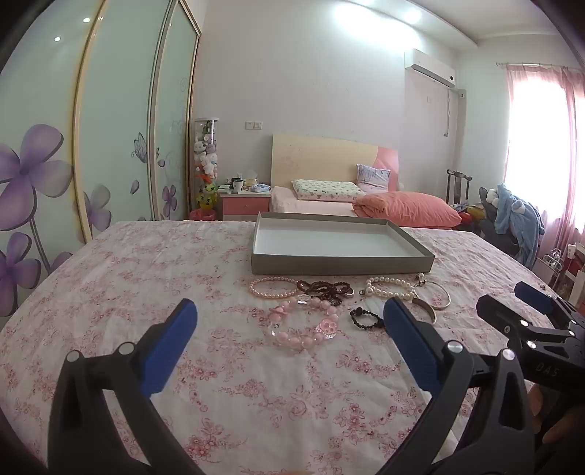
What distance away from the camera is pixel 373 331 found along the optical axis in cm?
23.7

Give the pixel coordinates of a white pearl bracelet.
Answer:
[373, 291]

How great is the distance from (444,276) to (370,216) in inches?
49.62

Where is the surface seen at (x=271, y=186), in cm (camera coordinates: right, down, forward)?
(-20.7, -53.4, 228.3)

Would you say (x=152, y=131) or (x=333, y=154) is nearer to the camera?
(x=152, y=131)

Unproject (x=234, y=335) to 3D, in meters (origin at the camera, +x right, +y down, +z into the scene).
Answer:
(-0.062, 0.105, 0.221)

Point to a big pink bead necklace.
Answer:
(304, 340)

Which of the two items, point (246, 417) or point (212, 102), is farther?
point (212, 102)

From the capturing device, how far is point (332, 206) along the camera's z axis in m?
1.85

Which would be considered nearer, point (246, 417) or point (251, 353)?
point (246, 417)

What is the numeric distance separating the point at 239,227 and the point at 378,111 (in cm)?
252.3

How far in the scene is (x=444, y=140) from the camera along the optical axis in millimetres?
2448

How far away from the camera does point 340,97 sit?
210.0 cm

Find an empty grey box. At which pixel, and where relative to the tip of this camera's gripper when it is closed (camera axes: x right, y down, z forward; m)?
(340, 265), offset (0.076, 0.007, 0.209)

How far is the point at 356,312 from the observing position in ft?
0.86

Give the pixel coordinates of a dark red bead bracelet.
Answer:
(325, 289)

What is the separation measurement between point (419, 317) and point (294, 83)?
2.47m

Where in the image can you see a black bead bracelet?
[366, 318]

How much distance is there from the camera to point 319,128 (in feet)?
7.27

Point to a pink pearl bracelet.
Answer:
[271,294]

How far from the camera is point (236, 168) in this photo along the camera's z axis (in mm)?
2260

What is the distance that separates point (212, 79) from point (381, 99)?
6.302ft

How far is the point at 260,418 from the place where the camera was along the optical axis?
0.451 ft
